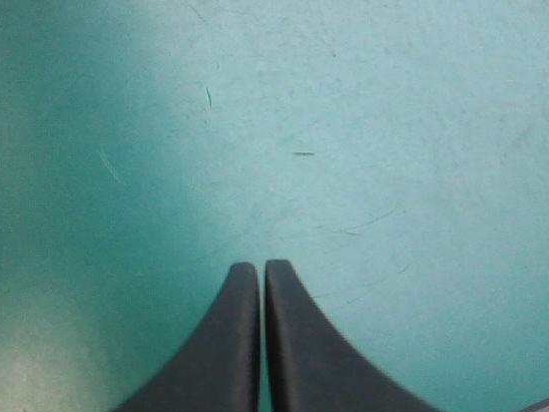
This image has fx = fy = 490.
**how far away is the spot at (107, 266) from the camera in this shot
In cm, please.**
About 20.3 centimetres.

**What's the distance from my viewpoint to the spot at (342, 311) (cm)?**
About 20.6 centimetres.

**The spot at (508, 329) — depth (cm)?**
About 20.9 centimetres.

**How far away from the viewer does the spot at (38, 47) sit (cm)?**
About 21.6 centimetres.

**Depth to the spot at (517, 69), please. In cm, please.**
About 22.9 centimetres.

**What is the distance between the camera and the spot at (290, 39) (cm)?**
About 22.5 centimetres.

**What's the camera's distance to the spot at (35, 172) (cm)?**
About 20.7 centimetres.

